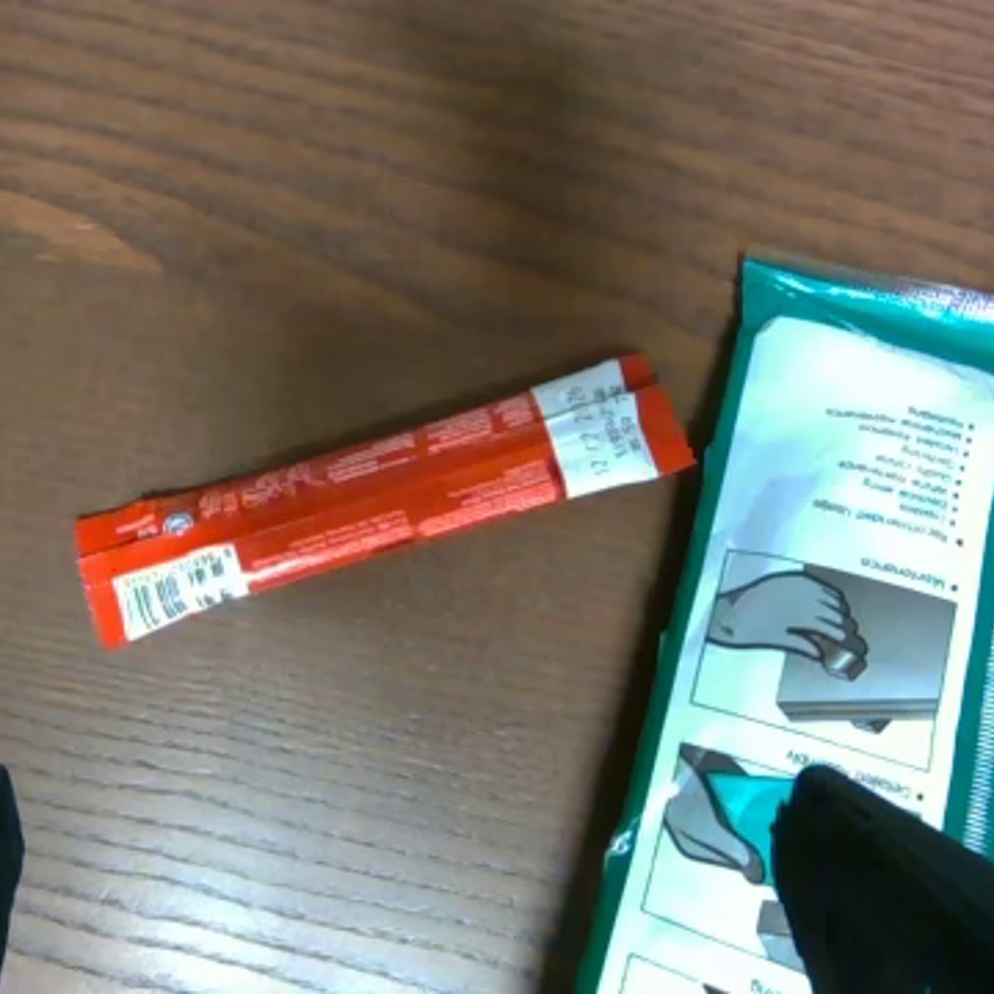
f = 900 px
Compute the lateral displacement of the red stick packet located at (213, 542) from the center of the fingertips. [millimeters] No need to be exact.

left 44mm

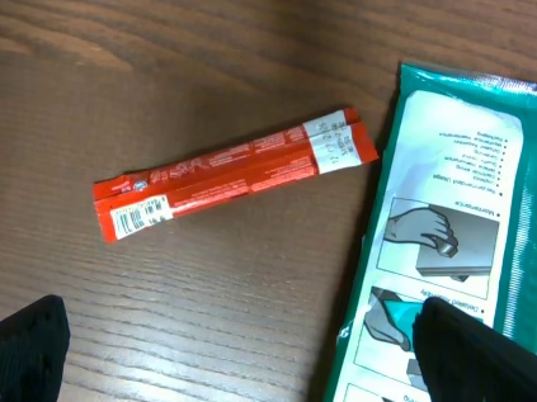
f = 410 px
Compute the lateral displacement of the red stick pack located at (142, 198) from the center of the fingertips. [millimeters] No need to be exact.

left 52mm

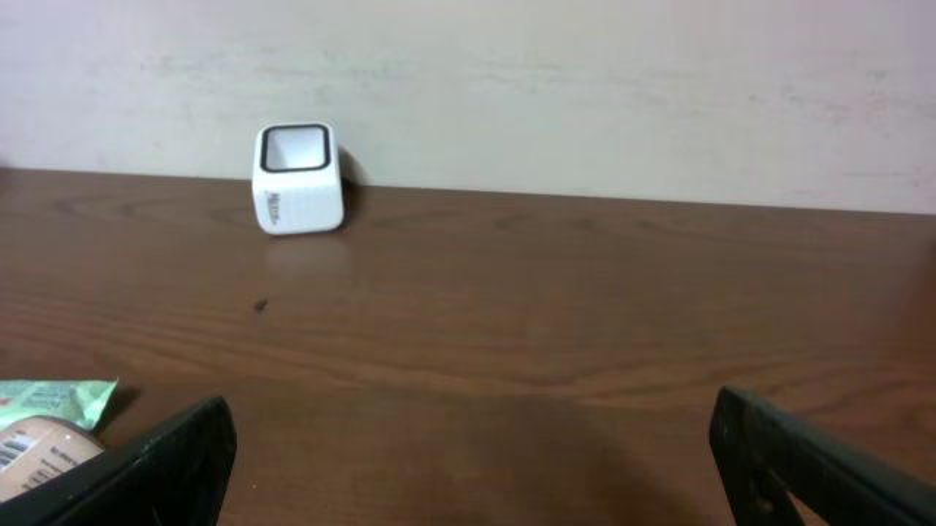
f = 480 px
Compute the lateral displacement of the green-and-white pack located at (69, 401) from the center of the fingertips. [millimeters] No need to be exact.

left 233mm

